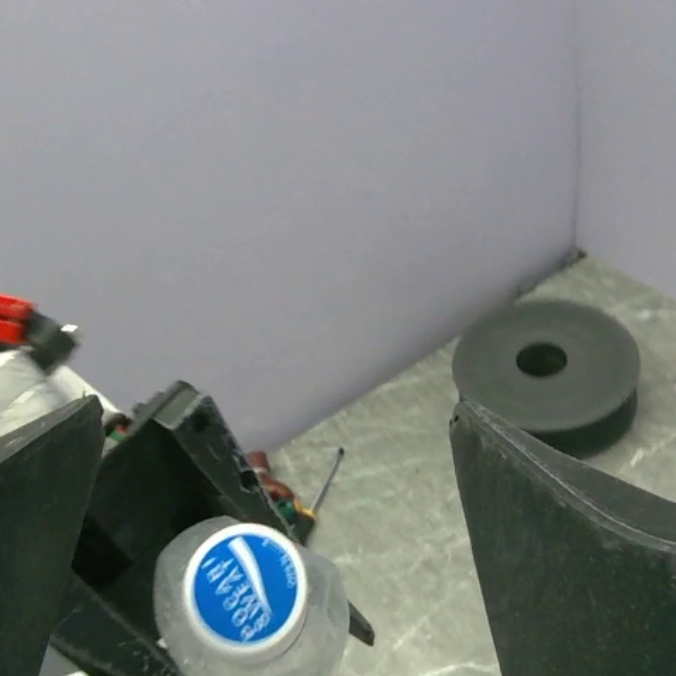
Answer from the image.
The blue cap is at a depth of 14 centimetres.
